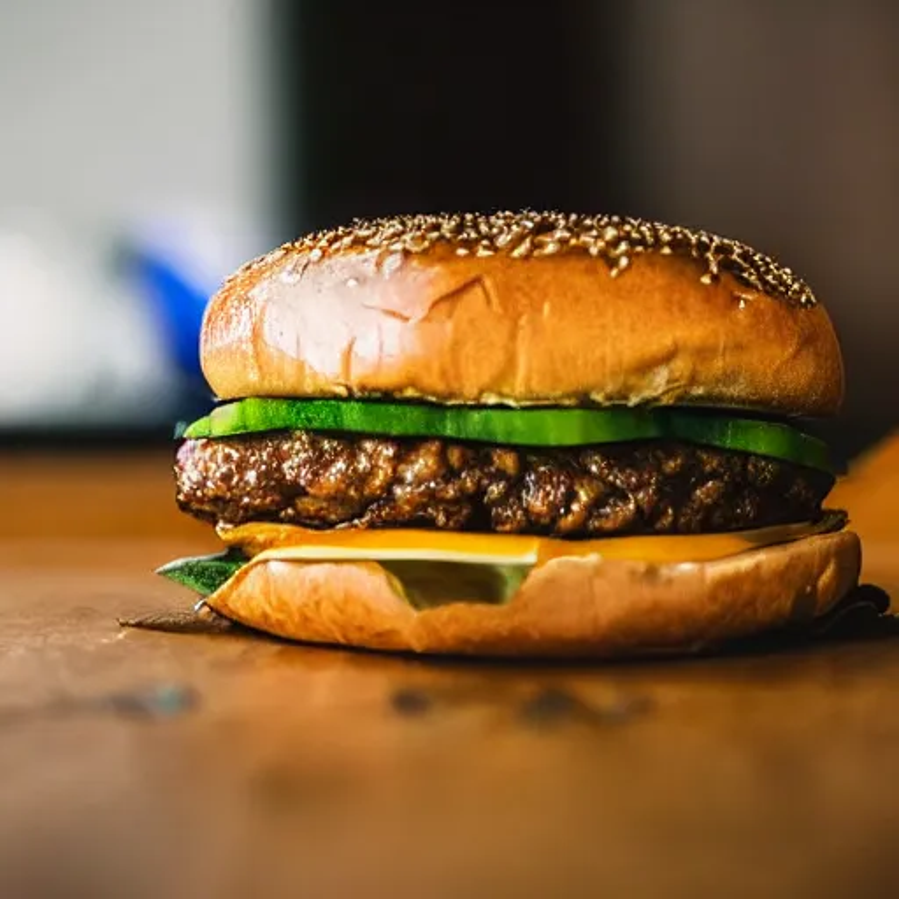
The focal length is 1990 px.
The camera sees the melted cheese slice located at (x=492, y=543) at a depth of 32.8 centimetres.
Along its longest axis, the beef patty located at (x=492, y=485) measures 10.9 centimetres.
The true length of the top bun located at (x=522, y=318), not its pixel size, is 10.6 centimetres.
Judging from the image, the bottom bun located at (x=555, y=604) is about 10.6 centimetres long.
